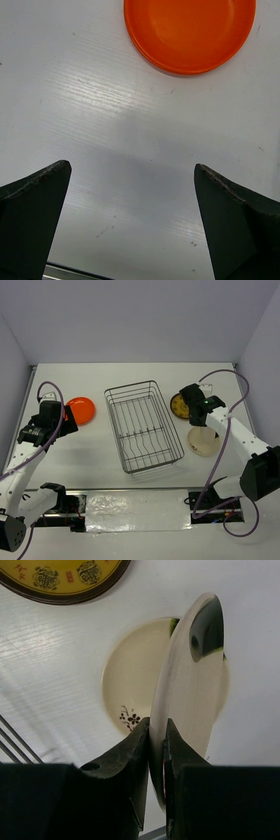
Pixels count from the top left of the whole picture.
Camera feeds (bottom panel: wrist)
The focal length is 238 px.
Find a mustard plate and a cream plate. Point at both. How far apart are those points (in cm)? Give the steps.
Mustard plate: pixel (58, 574), depth ≈ 21.9 cm
Cream plate: pixel (128, 680), depth ≈ 26.8 cm
Gap in the image plane ≈ 11.2 cm
Depth gap = 26.8 - 21.9 = 4.9 cm
Total distance = √(gap in the image plane² + depth gap²) = √(11.2² + 4.9²) = 12.2 cm
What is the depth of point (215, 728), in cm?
31.7
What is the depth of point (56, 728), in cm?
26.4
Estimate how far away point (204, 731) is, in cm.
21.6
